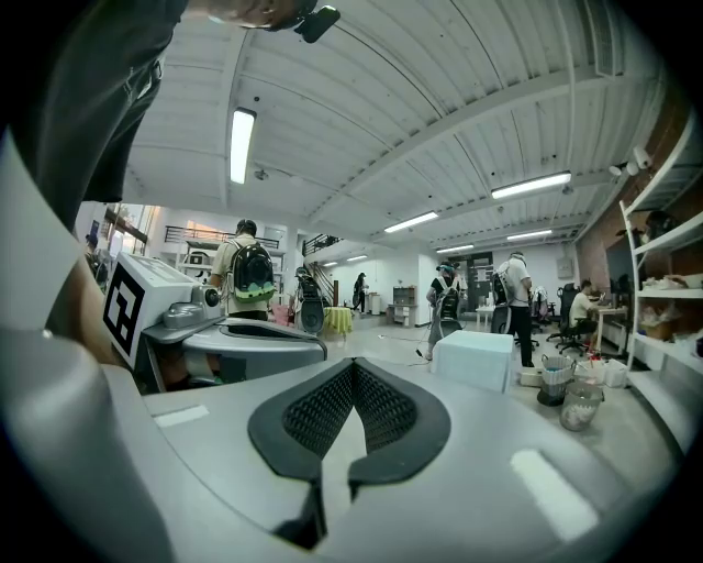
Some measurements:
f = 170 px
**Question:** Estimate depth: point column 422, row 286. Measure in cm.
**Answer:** 498.4 cm

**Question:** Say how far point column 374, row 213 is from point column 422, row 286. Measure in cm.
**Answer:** 271.4 cm

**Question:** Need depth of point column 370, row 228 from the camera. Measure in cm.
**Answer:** 479.3 cm

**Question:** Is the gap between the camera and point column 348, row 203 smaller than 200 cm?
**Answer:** no

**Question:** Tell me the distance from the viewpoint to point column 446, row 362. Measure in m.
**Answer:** 1.261 m

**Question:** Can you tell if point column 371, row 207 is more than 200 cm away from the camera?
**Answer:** yes

